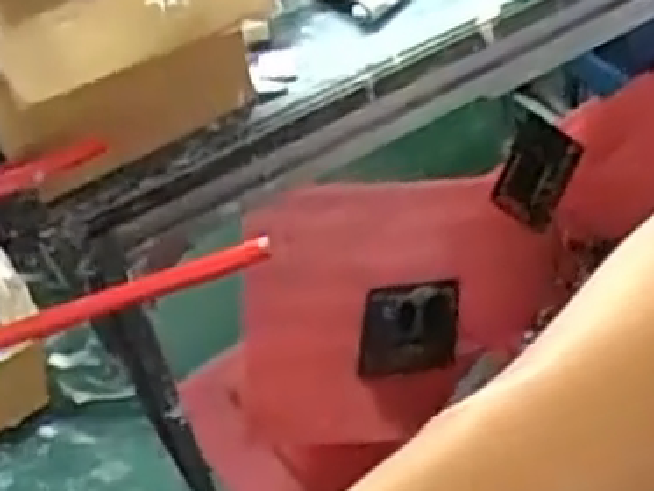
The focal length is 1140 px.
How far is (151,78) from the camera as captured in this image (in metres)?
0.55

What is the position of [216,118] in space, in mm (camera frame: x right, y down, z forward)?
(-62, -72, 640)

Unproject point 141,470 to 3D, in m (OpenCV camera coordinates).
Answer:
(-0.079, 0.095, 0.480)

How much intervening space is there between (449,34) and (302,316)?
19.28 inches

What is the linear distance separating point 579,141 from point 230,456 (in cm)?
47.1

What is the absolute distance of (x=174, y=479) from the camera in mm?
478

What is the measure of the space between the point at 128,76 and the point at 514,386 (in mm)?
249

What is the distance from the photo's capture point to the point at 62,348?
535 millimetres

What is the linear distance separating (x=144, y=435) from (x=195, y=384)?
23.26 inches

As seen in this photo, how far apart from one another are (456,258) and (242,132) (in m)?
0.56

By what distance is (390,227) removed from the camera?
3.719ft

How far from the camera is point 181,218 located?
0.65m

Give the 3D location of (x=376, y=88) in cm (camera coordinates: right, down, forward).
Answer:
(2.8, -9.1, 65.6)

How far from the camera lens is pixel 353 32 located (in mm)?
689

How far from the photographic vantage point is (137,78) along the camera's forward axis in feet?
1.77

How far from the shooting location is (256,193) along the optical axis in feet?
2.21

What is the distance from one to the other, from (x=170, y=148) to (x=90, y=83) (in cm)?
12.5

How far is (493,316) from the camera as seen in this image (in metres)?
1.18
